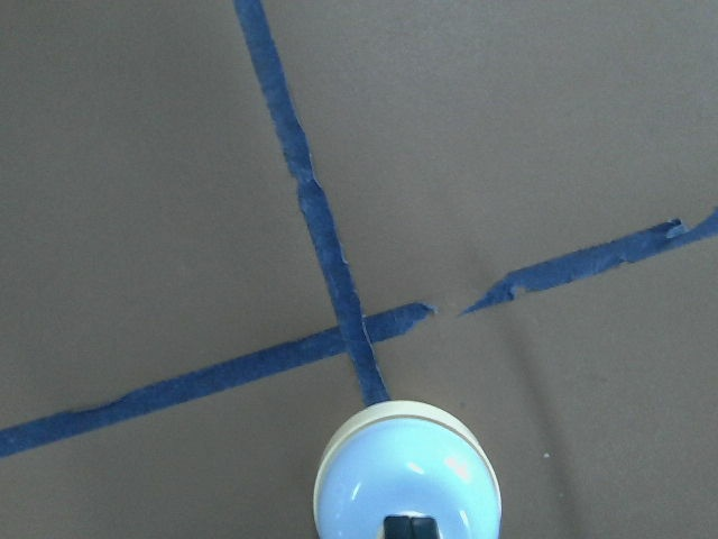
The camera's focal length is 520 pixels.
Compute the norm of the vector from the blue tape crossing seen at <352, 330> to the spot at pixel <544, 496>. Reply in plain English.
approx 92mm
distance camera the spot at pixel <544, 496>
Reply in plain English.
Roughly 189mm.
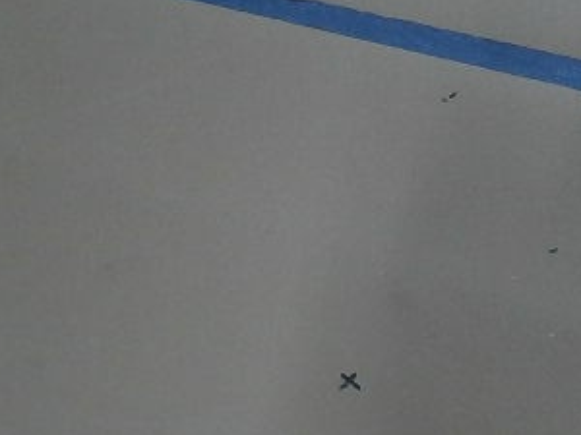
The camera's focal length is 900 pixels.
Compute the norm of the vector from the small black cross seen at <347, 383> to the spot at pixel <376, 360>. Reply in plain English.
approx 14mm
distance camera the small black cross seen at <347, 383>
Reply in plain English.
Roughly 318mm.
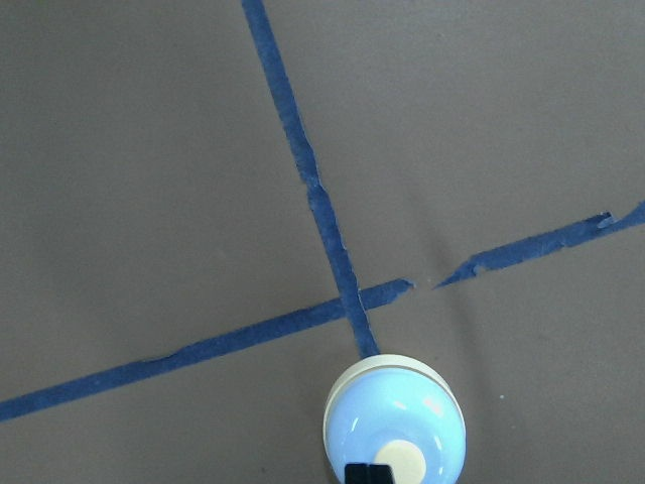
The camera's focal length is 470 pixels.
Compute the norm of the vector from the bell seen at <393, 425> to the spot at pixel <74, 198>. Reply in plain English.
approx 188mm
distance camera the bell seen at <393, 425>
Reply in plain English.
Roughly 184mm.
